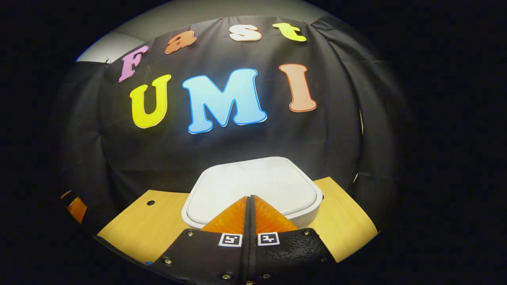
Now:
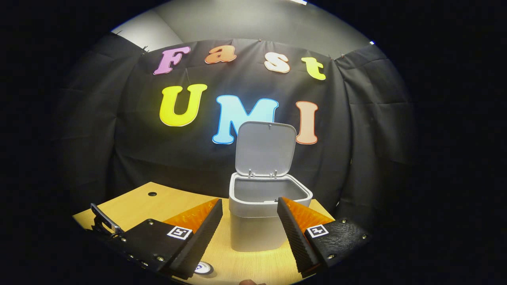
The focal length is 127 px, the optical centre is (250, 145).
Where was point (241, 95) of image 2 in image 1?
[209, 73]
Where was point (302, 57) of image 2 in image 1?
[272, 23]
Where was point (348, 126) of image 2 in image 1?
[348, 86]
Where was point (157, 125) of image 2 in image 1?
[135, 131]
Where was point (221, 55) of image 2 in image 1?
[180, 41]
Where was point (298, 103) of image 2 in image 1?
[281, 67]
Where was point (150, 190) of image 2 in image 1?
[148, 199]
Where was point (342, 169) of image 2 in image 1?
[353, 137]
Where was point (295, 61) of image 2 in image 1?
[266, 28]
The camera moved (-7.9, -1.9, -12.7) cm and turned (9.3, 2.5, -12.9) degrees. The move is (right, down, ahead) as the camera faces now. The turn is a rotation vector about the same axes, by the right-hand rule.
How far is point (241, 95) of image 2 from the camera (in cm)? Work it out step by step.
Match in image 1: (209, 73)
Lens distortion: too large to triangulate
Depth ≈ 65.4 cm
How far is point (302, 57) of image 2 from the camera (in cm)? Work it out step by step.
Match in image 1: (272, 23)
Lens distortion: too large to triangulate
Depth ≈ 70.1 cm
